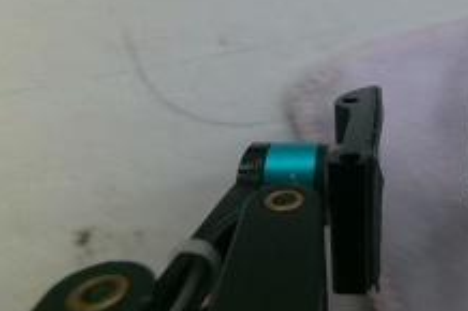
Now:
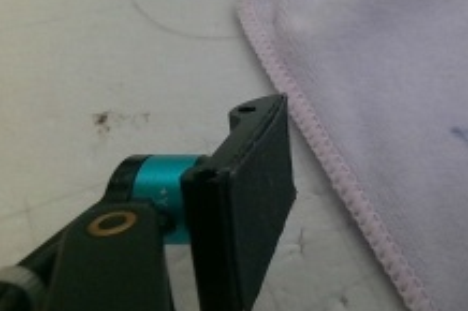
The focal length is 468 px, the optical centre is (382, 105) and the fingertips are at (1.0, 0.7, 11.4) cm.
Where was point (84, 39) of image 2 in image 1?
[74, 118]
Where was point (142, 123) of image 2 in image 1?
[133, 245]
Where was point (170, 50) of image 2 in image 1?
[177, 139]
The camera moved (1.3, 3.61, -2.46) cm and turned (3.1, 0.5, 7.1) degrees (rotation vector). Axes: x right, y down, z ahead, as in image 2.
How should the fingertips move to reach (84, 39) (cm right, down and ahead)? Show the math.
Match in image 1: (74, 118)
Lens distortion: small
With the camera's turn undone = (74, 118) rotated by (-3.1, -0.5, -7.1) degrees = (72, 182)
Parallax in y = 182 - 39 = 143 px
Pixels from centre = 182 - 105 = 77 px
Depth = (focal length * move down - pixels from centre * move ahead) / parallax = (468 * 3.61 - 77 * (-2.46)) / 143 = (1689.48 - (-189.42)) / 143 = 1878.9 / 143 = 13.1 cm
Right of the camera = (x - centre x) * depth / focal length = (84 - 382) * 13.1 / 468 = -8.3 cm
Down from the camera = (y - centre y) * depth / focal length = (39 - 105) * 13.1 / 468 = -1.8 cm
From the fingertips = (right, down, depth) - fingertips = (-8.3, -1.8, 13.1) - (1.0, 0.7, 11.4) = (-9.3, -2.5, 1.7) cm
If I closed now, would that point be between the fingertips? no
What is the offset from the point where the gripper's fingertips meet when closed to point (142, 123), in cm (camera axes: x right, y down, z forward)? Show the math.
Match in image 1: (133, 245)
Lens distortion: small
With the camera's turn undone = (133, 245) rotated by (-3.1, -0.5, -7.1) degrees = (144, 305)
Parallax in y = 305 - 123 = 182 px
Pixels from centre = 305 - 105 = 200 px
Depth = (focal length * move down - pixels from centre * move ahead) / parallax = (468 * 3.61 - 200 * (-2.46)) / 182 = (1689.48 - (-492)) / 182 = 2181.48 / 182 = 12.0 cm
Right of the camera = (x - centre x) * depth / focal length = (142 - 382) * 12.0 / 468 = -6.2 cm
Down from the camera = (y - centre y) * depth / focal length = (123 - 105) * 12.0 / 468 = 0.5 cm
From the fingertips = (right, down, depth) - fingertips = (-6.2, 0.5, 12.0) - (1.0, 0.7, 11.4) = (-7.2, -0.2, 0.6) cm
If I closed now, would that point be between the fingertips? no
